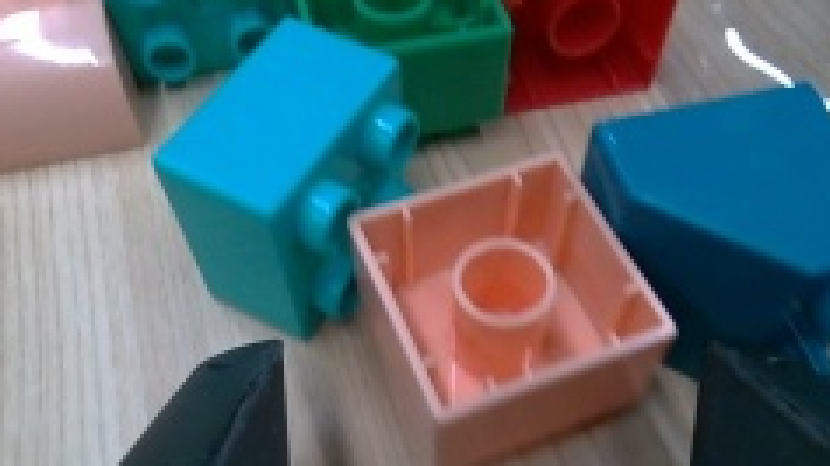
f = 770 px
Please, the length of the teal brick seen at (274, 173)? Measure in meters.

0.043

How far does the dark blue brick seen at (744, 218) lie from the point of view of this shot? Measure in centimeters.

9.2

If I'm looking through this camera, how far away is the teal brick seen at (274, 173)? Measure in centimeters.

9.5

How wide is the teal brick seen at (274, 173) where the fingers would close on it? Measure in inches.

1.0

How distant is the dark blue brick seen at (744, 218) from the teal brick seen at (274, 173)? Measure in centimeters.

5.8

